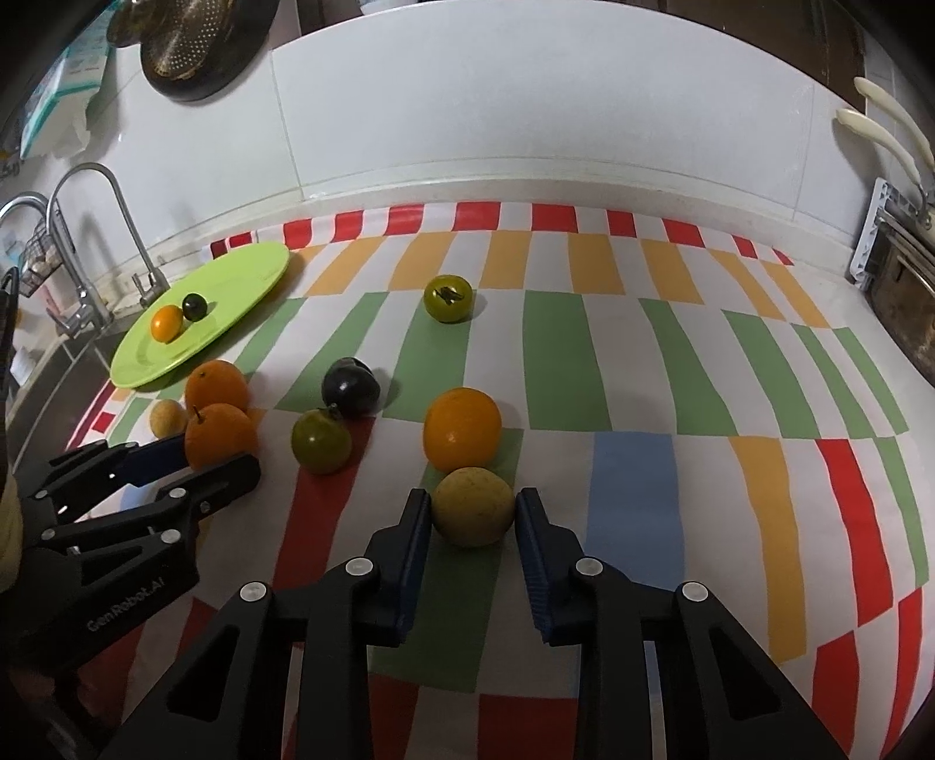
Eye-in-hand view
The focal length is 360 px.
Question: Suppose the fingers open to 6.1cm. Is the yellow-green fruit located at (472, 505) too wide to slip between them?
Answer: No

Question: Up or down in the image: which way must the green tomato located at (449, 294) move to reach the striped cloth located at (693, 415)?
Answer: down

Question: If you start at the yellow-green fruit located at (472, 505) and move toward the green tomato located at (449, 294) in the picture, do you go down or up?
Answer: up

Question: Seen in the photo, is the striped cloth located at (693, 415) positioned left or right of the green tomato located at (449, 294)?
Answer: right

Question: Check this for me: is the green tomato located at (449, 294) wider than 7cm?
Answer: No

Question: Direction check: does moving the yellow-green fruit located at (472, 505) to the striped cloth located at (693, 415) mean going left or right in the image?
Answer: right

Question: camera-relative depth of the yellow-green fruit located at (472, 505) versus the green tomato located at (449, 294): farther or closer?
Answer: closer

